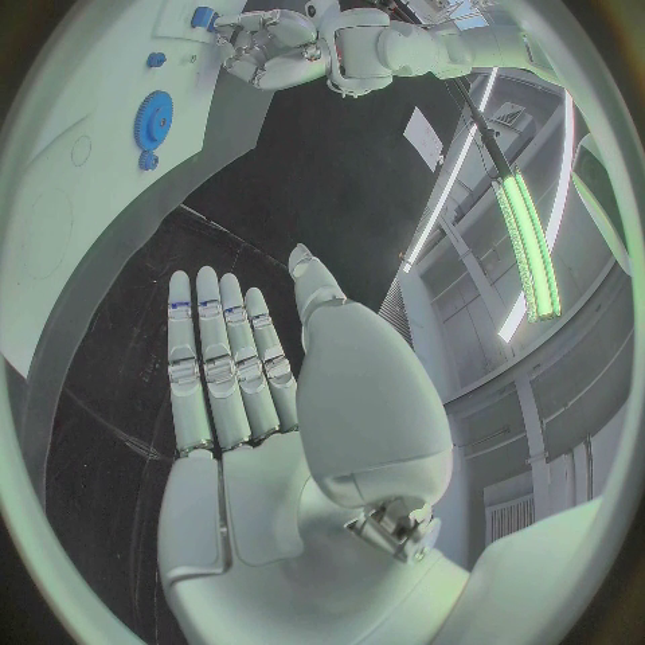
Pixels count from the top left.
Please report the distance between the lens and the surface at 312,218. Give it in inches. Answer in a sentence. Relative to the camera, the surface at 312,218 sits at a depth of 37.3 in.
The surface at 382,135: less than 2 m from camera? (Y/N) Y
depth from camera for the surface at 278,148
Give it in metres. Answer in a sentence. The surface at 278,148 is at a depth of 0.748 m.
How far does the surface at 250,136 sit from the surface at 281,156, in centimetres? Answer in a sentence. Taking depth into account, the surface at 281,156 and the surface at 250,136 are 34.6 cm apart.
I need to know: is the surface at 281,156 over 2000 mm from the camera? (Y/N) N
